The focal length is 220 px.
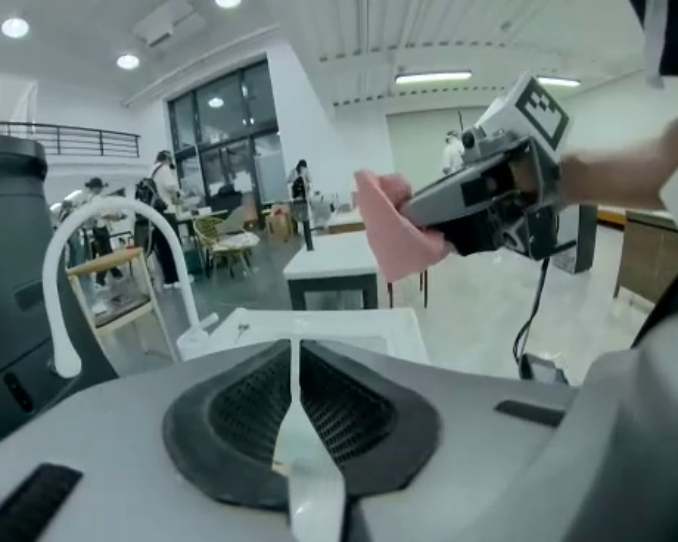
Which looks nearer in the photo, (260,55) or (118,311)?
(118,311)

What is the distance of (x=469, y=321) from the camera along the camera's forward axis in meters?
1.817

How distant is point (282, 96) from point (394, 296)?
546.7 centimetres

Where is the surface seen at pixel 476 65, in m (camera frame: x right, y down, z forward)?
(2.864, -3.668, 2.903)

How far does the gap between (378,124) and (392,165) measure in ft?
3.745

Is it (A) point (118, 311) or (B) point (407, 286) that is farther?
(B) point (407, 286)

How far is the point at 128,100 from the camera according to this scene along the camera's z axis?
3.485m

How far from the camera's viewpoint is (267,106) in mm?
4721

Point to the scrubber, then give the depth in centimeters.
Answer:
(391, 227), 17.0 centimeters

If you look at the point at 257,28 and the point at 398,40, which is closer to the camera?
the point at 398,40

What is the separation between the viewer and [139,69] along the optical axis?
2.706 m

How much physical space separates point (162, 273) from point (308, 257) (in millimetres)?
2235

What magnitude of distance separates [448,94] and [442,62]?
230.6 centimetres

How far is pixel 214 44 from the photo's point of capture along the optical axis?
117.31 inches

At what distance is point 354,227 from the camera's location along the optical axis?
2.510 meters

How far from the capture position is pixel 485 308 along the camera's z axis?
193.7 centimetres

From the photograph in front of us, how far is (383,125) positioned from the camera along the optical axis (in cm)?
497.9

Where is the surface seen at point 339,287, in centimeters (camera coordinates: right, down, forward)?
(0.4, 7.9, 104.2)
